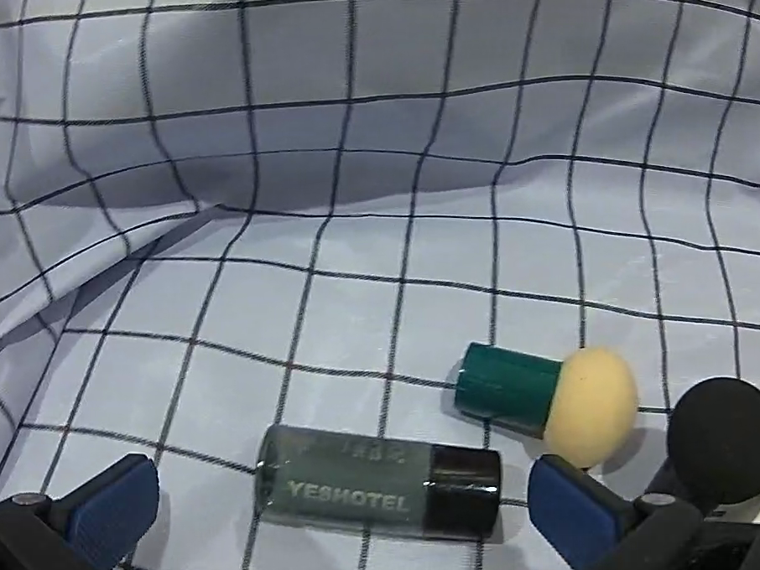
Vertical direction in the photo, the small grey-green bottle to the dark grid: up.
Pushing the dark grid to the black round puff moves it, in depth from the camera, closer
Taking the teal handle as reference, the dark grid appears on the left side in the photo.
The small grey-green bottle, compared to the dark grid, appears on the right side in the image.
The translation of the black round puff at pixel (726, 437) that puts it where the small grey-green bottle at pixel (380, 492) is, in camera coordinates, is 9.4 centimetres to the left, 1.6 centimetres down and 2.3 centimetres forward.
In image terms, the vertical direction the small grey-green bottle must move to reach the teal handle is up.
